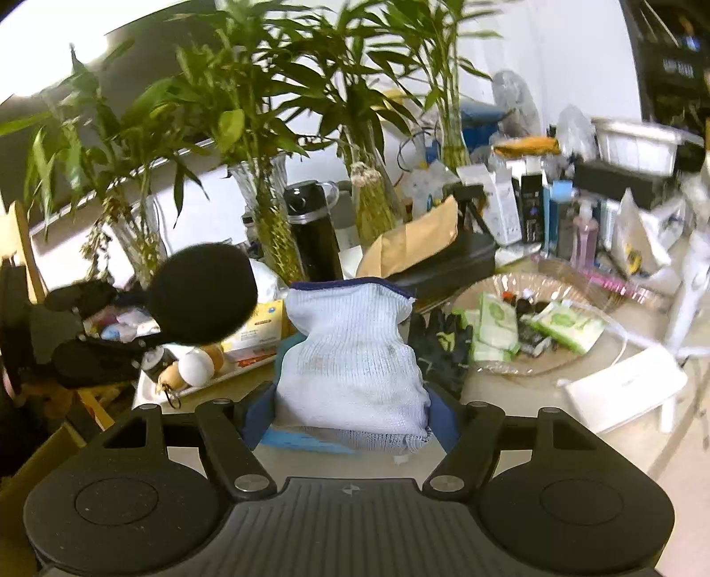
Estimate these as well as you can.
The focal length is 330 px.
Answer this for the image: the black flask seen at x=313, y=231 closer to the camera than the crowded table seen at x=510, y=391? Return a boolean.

False

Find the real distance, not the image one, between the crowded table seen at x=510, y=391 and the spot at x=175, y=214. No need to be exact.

43 inches

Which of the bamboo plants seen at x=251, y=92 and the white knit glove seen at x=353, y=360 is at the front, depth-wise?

The white knit glove

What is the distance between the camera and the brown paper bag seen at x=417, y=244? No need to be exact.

20 inches

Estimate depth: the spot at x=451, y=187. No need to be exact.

26 inches

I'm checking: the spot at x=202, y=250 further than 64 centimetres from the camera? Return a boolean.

False

